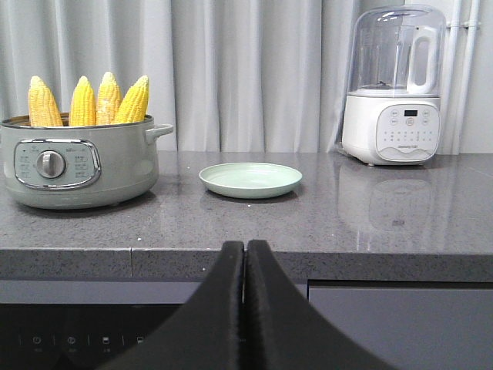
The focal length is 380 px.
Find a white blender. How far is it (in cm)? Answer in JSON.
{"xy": [390, 127], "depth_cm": 87.2}
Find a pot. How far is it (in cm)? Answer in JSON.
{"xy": [65, 167], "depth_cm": 55.1}
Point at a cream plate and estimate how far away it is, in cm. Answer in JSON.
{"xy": [254, 180], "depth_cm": 76.2}
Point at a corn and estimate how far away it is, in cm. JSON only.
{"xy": [43, 109], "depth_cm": 66.9}
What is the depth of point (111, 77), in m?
0.747
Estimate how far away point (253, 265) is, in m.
0.099
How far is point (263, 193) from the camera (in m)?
0.650
